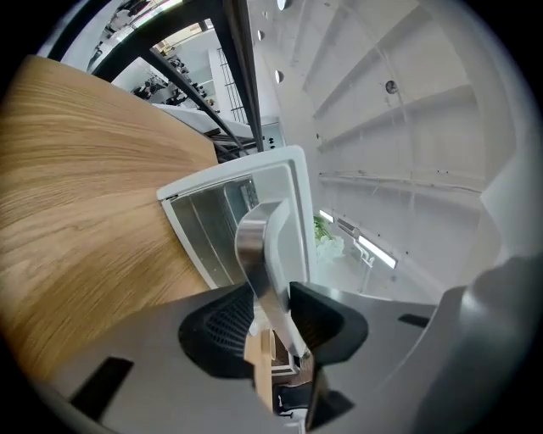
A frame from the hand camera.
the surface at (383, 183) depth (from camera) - 89.8 in
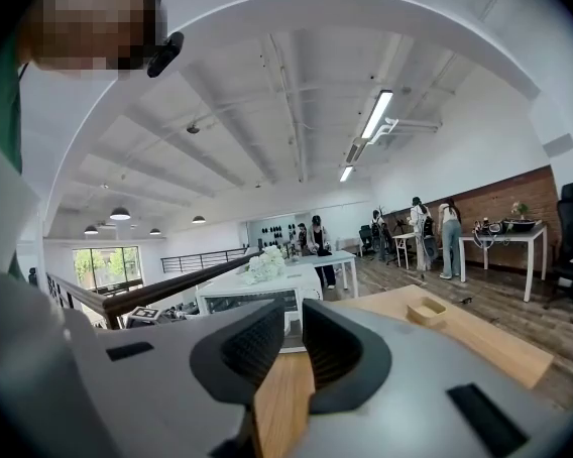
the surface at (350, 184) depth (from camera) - 223.9 in
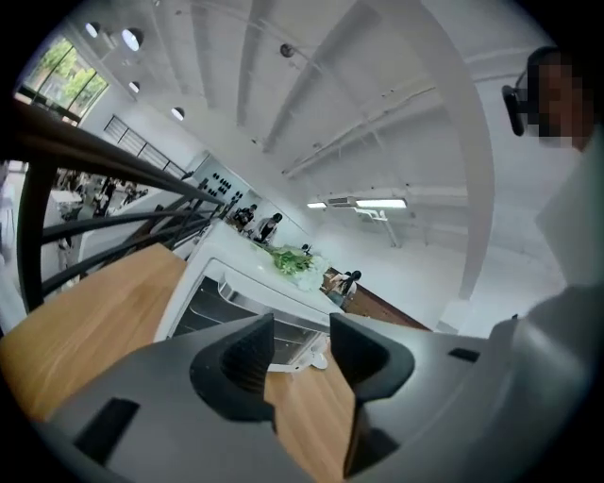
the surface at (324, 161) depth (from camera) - 144.9 in
